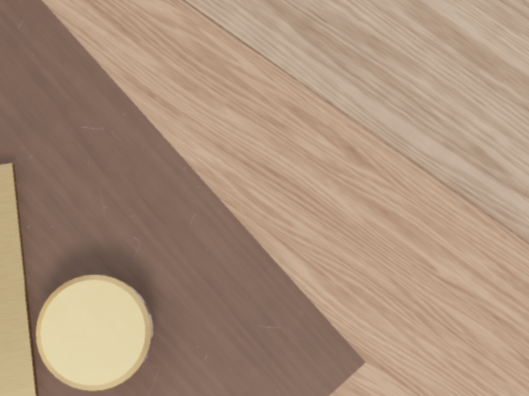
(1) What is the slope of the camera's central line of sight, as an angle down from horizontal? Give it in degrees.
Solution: About 83°.
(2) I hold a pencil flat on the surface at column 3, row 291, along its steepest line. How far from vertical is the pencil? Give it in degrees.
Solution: About 90°.
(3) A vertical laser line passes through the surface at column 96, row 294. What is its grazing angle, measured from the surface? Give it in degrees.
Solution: About 90°.
